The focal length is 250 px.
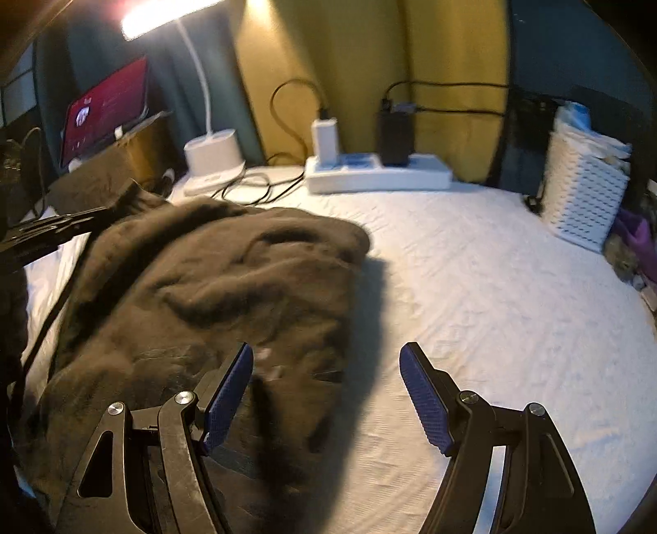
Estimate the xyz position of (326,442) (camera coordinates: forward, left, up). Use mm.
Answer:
(115, 0, -86)

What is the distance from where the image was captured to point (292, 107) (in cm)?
28.6

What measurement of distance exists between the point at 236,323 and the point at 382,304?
0.100m

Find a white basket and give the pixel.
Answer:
(587,197)

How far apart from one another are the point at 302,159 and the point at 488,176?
0.283m

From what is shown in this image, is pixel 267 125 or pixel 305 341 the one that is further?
pixel 267 125

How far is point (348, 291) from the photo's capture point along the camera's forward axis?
0.154 metres

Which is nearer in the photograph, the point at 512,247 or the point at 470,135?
the point at 512,247

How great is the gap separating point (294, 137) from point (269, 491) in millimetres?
400

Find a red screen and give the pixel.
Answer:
[103, 111]

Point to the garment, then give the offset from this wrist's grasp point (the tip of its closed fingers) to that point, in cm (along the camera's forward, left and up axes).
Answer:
(230, 288), offset (1.3, 5.8, 3.2)

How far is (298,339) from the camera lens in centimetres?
13.3

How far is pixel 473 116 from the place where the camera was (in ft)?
0.732

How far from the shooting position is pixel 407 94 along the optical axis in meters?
0.251

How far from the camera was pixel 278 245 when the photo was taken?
165 millimetres

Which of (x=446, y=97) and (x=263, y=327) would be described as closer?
(x=263, y=327)

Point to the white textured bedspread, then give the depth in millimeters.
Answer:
(472, 288), 178 millimeters

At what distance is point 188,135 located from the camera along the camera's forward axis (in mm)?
354

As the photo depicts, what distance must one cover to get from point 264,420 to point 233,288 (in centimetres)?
7.6

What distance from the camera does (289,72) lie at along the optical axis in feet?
0.779

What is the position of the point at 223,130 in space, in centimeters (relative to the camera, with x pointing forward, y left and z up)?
(34.4, 17.1, 25.0)
